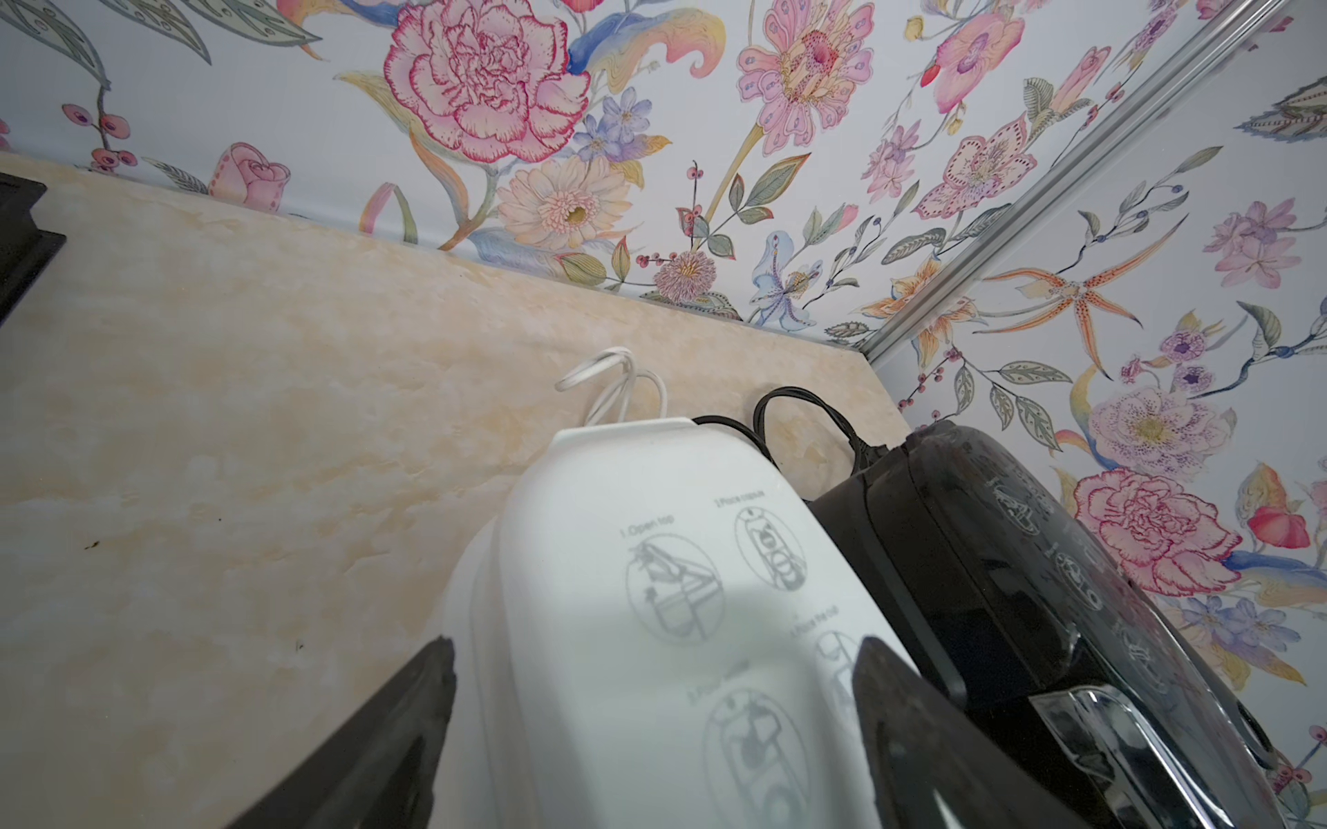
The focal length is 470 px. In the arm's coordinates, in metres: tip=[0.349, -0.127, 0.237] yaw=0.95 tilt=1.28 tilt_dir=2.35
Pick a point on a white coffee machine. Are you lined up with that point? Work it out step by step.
White coffee machine: at (647, 561)
Going straight down, the gripper lands at: (657, 667)
Gap right in the picture ~ -0.006 m
Gap up in the picture ~ 0.018 m
Picture right, in the arm's axes = (cos(yaw), sin(yaw)) = (cos(0.95), sin(0.95)) = (0.582, 0.813)
Picture up, in the arm's axes = (-sin(yaw), cos(yaw)) = (-0.813, 0.582)
Move = gap right * picture right + gap up * picture up = -0.006 * (0.582, 0.813) + 0.018 * (-0.813, 0.582) = (-0.018, 0.006) m
Target = tip + move = (0.349, -0.127) + (-0.018, 0.006) = (0.331, -0.121) m
Distance to move = sqrt((-0.018)**2 + 0.006**2) = 0.019 m
Lined up (within 0.02 m)? 0.019 < 0.02, so yes
